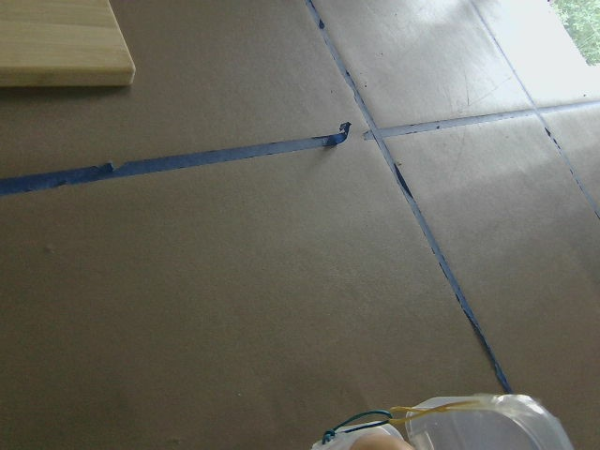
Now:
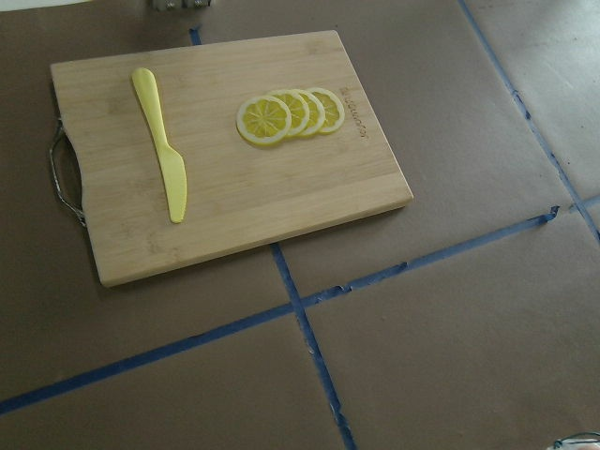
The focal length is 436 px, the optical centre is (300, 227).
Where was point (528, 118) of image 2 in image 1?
[321, 27]
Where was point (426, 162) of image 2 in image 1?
[172, 39]
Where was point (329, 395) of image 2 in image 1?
out of view
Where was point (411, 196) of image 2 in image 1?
[130, 65]
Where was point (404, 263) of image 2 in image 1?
[108, 166]
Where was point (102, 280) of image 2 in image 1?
out of view
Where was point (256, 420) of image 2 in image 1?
out of view
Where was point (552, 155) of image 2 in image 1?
[347, 73]
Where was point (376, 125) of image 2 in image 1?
out of view
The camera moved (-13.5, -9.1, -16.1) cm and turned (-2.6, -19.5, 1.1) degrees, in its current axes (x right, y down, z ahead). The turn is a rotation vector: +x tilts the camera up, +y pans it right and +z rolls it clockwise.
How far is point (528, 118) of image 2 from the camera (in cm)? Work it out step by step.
Match in image 1: (321, 27)
Lens distortion: small
With the camera's turn undone = (321, 27) rotated by (2.6, 19.5, -1.1) degrees = (476, -17)
Parallax in y = -17 - 118 = -135 px
Pixels from centre = -17 - 227 = -244 px
Depth = (focal length * move down - pixels from centre * move ahead) / parallax = (436 * (-9.1) - (-244) * (-16.1)) / (-135) = (-3967.6 - 3928.4) / (-135) = -7896 / (-135) = 58.5 cm
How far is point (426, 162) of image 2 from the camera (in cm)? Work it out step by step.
Match in image 1: (172, 39)
Lens distortion: small
With the camera's turn undone = (172, 39) rotated by (2.6, 19.5, -1.1) degrees = (319, 24)
Parallax in y = 24 - 162 = -138 px
Pixels from centre = 24 - 227 = -203 px
Depth = (focal length * move down - pixels from centre * move ahead) / parallax = (436 * (-9.1) - (-203) * (-16.1)) / (-138) = (-3967.6 - 3268.3) / (-138) = -7235.9 / (-138) = 52.4 cm
